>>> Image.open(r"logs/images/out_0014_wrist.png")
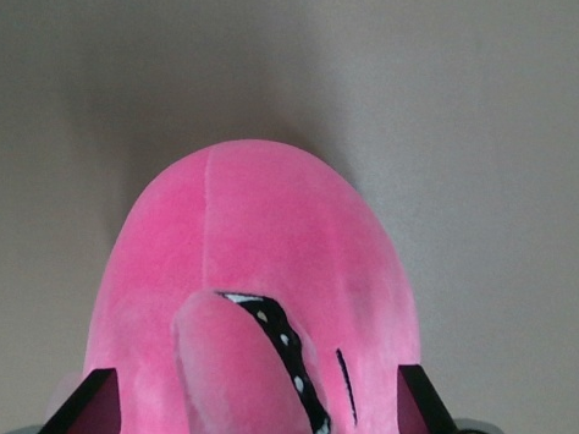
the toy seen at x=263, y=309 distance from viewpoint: 16.1 cm
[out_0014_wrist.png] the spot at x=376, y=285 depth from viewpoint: 19.7 cm
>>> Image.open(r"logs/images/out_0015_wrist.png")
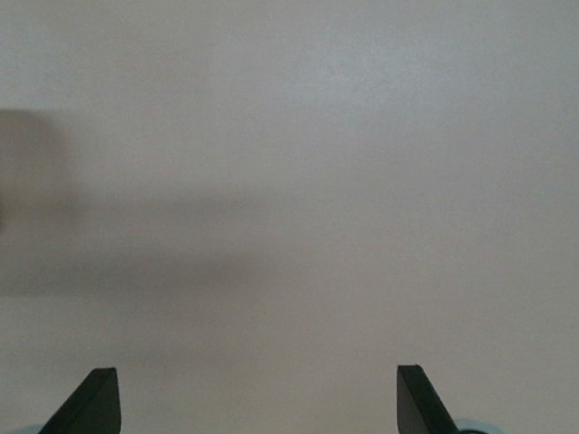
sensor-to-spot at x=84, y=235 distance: 64.2 cm
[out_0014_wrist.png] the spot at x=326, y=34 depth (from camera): 26.3 cm
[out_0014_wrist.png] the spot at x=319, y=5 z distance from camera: 26.1 cm
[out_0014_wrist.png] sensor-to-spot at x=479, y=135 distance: 26.8 cm
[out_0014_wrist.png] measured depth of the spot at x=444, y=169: 27.2 cm
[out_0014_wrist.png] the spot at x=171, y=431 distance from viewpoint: 15.5 cm
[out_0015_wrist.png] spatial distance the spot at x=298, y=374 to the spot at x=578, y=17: 60.3 cm
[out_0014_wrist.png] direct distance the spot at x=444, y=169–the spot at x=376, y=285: 10.7 cm
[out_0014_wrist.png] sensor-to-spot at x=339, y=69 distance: 26.5 cm
